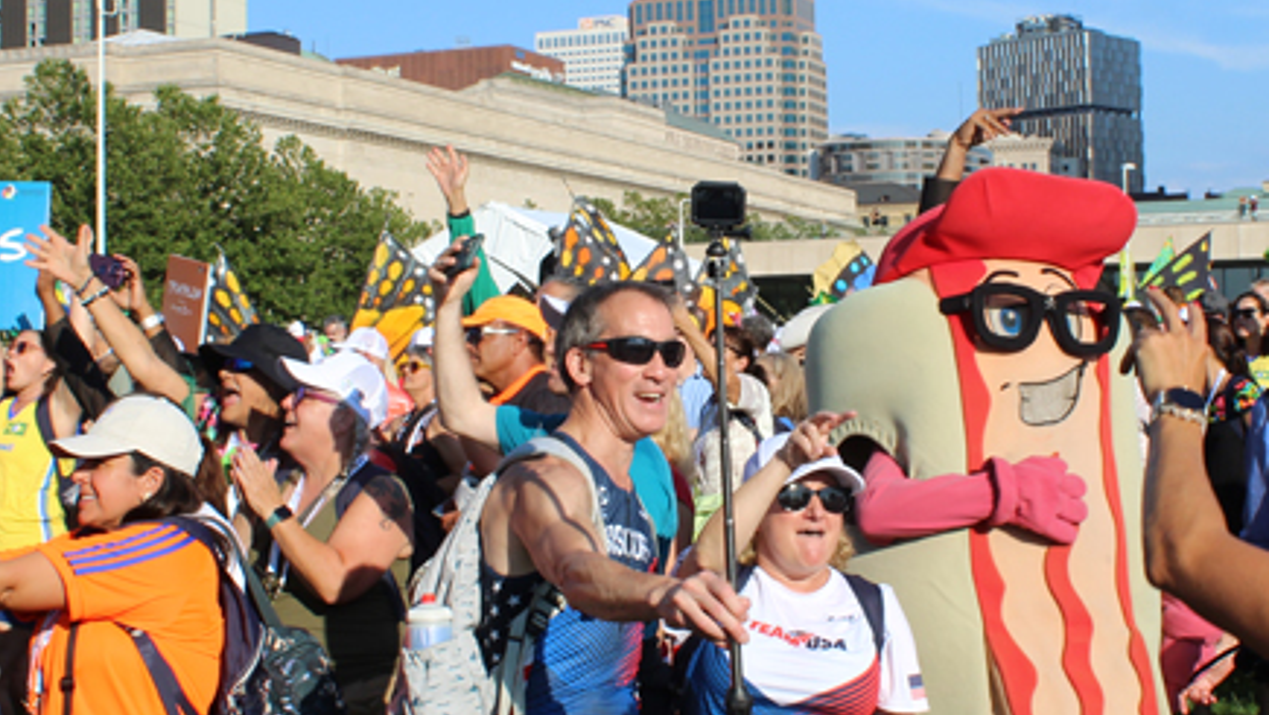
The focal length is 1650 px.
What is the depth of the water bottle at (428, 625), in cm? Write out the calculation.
Edges: (428, 594), (427, 649)
Physical size ≈ 9.9 cm
Size in pixels = √((428 - 427)² + (649 - 594)²) = 55 px
Depth = focal length × physical size / size in pixels = 1650 × 9.9 / 55 = 297.0 cm
